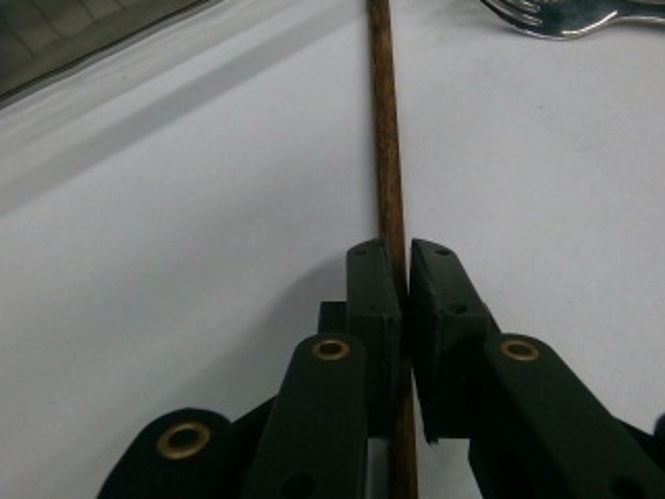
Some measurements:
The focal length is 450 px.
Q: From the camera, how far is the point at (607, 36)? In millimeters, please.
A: 149 mm
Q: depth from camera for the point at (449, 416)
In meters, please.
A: 0.078 m
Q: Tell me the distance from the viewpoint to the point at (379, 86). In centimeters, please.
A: 13.8 cm
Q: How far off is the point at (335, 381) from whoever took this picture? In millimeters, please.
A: 63 mm
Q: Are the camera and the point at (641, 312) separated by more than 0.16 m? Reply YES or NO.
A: NO
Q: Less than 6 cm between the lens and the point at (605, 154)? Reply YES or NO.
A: NO
